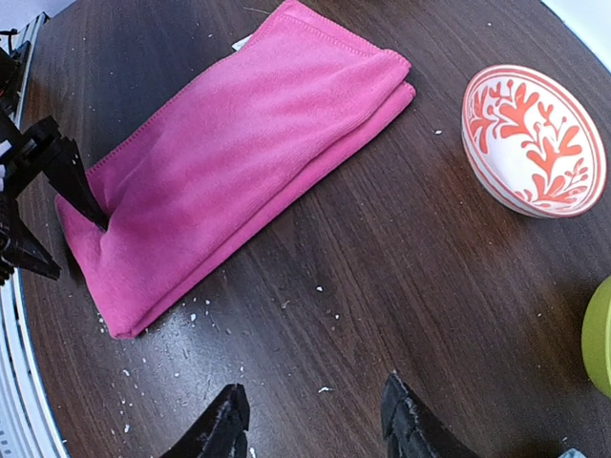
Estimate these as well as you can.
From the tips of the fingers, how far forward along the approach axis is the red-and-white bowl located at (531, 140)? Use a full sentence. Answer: For the fingertips to be even with the red-and-white bowl located at (531, 140), the arm must advance 15.5 cm.
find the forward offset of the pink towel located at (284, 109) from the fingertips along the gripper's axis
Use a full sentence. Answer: The forward offset of the pink towel located at (284, 109) from the gripper's fingertips along the gripper's axis is 19.2 cm.
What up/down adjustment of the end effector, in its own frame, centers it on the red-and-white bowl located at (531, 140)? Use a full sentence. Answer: In end-effector coordinates, the vertical delta from the gripper's pointing axis to the red-and-white bowl located at (531, 140) is 6.6 cm up.
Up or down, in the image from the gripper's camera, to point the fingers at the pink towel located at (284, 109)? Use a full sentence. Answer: For pointing at the pink towel located at (284, 109), the required shift in the wrist image is up.
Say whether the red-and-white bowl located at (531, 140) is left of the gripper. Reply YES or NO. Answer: NO.
